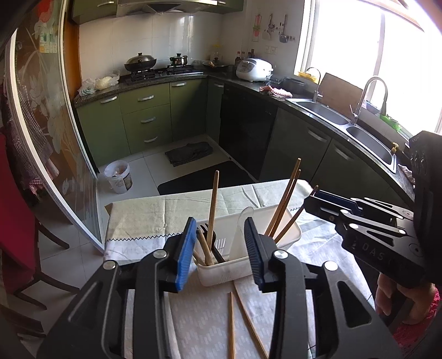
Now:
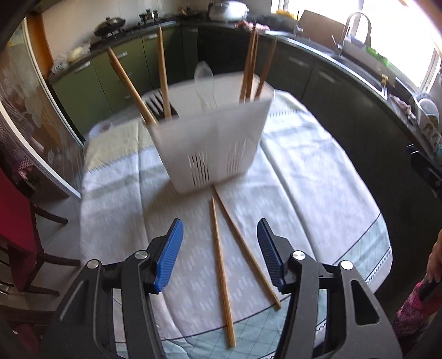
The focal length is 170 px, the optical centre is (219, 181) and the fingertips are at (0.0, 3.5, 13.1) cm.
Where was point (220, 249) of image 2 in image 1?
[233, 330]
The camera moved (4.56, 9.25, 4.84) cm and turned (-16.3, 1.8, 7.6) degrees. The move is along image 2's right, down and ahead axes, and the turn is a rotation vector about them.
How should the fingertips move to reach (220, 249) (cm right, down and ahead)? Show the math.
Same point in image 1: (233, 330)
Lens distortion: too large to triangulate
Estimated depth ~ 23.1 cm
Right of the camera ~ 0.1 cm
Down from the camera ~ 9.8 cm
From the fingertips = (right, down, depth) - fingertips = (0.1, 9.8, 23.1) - (0.0, 3.5, 13.1) = (0.1, 6.3, 10.0) cm
If I closed now, would that point be between the fingertips? no
